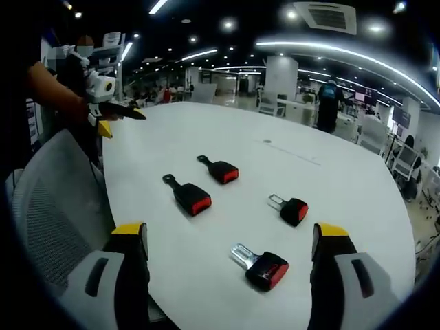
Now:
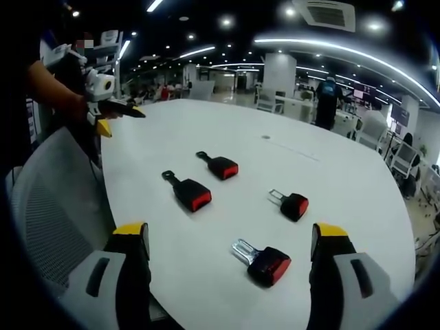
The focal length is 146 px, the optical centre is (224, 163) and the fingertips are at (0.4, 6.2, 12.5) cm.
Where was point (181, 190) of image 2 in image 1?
[181, 194]
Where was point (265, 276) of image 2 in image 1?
[263, 281]
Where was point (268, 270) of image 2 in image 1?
[266, 275]
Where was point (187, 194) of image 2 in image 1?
[187, 198]
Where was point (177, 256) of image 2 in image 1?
[176, 259]
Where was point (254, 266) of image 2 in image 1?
[253, 270]
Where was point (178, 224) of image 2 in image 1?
[178, 227]
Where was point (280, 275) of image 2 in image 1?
[278, 280]
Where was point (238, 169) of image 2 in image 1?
[238, 174]
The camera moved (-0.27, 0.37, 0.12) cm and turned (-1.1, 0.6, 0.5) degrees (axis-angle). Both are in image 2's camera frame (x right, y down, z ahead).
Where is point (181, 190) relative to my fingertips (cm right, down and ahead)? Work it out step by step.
Match in image 1: (181, 194)
Lens distortion: small
Without the rotation = (181, 194) rotated by (1.1, -0.6, -0.5) degrees = (180, 192)
Parallax in y = 192 - 190 = 2 px, too small to triangulate
Depth ~ 27.9 cm
Right of the camera ~ -8.6 cm
Down from the camera ~ 5.4 cm
Offset = (right, down, depth) - fingertips = (-8.6, 5.4, 27.9) - (0.4, 6.2, 12.5) = (-9.0, -0.8, 15.4) cm
Between the fingers? no
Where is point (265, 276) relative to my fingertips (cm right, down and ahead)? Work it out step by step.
Match in image 1: (263, 281)
Lens distortion: too large to triangulate
Depth ~ 13.8 cm
Right of the camera ~ 5.3 cm
Down from the camera ~ 14.5 cm
Offset = (right, down, depth) - fingertips = (5.3, 14.5, 13.8) - (0.4, 6.2, 12.5) = (4.9, 8.3, 1.3) cm
Between the fingers? no
